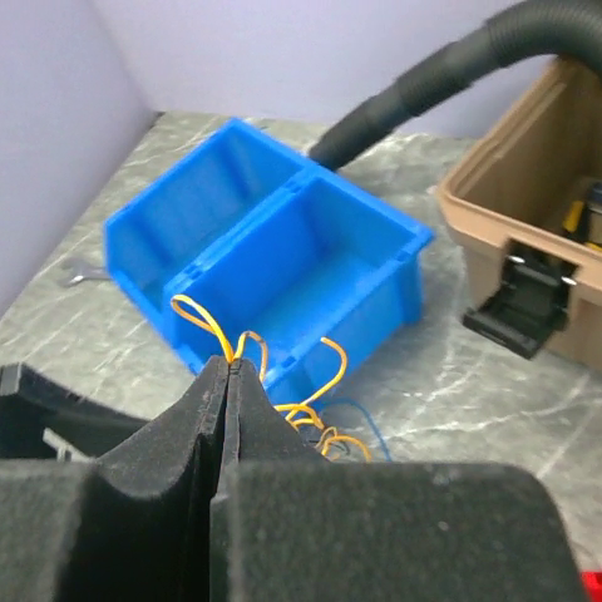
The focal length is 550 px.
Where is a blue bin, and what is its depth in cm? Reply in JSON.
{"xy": [250, 232], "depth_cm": 54.3}
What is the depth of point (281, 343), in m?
0.592
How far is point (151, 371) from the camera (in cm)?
64.0
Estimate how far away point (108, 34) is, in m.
0.871
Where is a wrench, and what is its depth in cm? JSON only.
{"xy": [79, 270], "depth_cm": 78.2}
